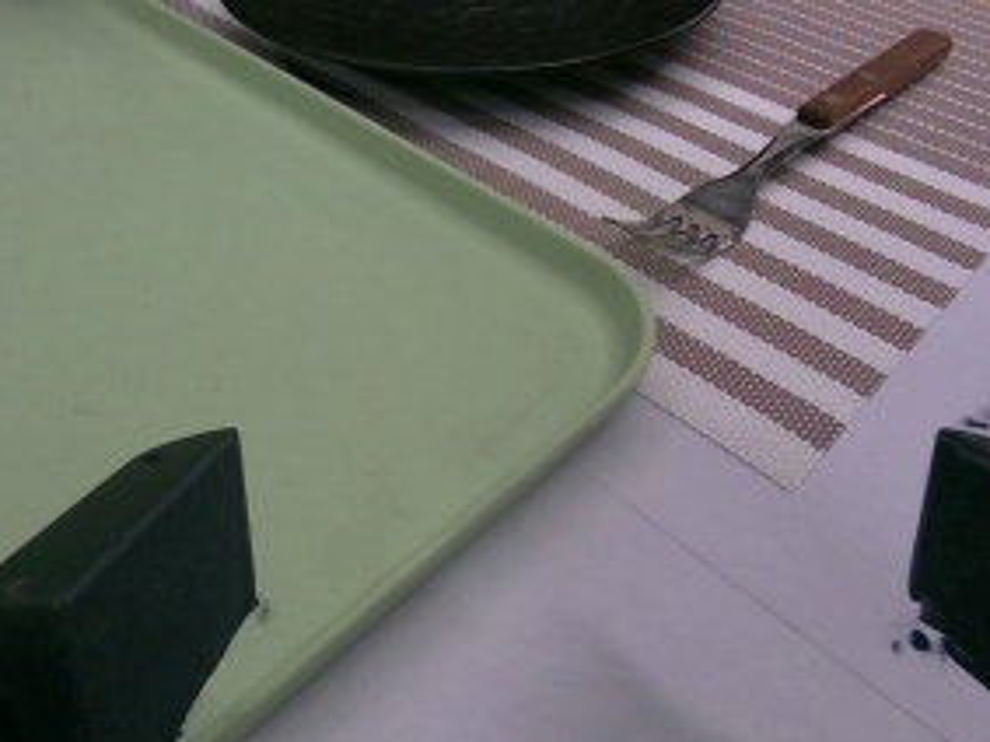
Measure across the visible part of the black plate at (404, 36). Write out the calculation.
True span ≈ 14.8 cm
Edge pixels: (264, 36), (669, 36)
Apparent span = 669 - 264 = 405 px
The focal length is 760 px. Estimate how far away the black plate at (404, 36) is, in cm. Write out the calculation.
Distance = focal length * true span / apparent span = 760 * 14.8 / 405 = 27.8 cm
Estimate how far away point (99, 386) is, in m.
0.18
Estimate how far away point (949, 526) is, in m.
0.09
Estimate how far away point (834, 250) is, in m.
0.22
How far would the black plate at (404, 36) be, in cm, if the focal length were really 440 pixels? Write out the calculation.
Distance = focal length * true span / apparent span = 440 * 14.8 / 405 = 16.1 cm
